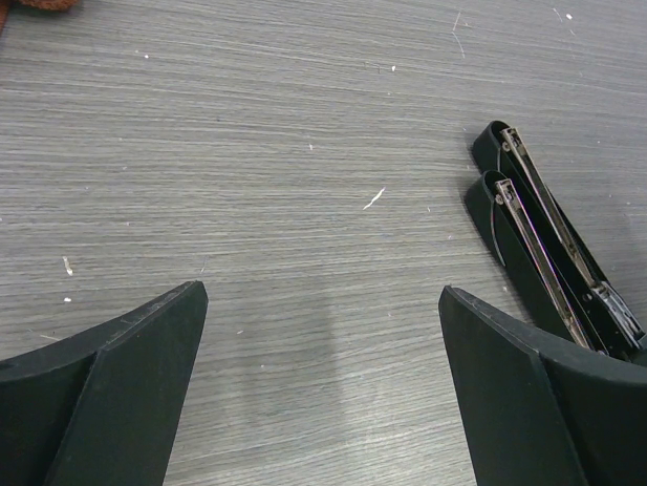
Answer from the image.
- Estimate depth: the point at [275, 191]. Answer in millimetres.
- Its depth is about 261 millimetres.
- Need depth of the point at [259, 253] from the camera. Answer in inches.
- Close to 9.6 inches.
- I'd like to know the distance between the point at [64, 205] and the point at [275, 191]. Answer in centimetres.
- The distance is about 11.7 centimetres.
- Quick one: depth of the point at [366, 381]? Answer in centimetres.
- 23.7 centimetres from the camera.
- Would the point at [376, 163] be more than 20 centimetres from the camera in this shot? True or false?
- true
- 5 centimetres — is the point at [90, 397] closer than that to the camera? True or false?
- false
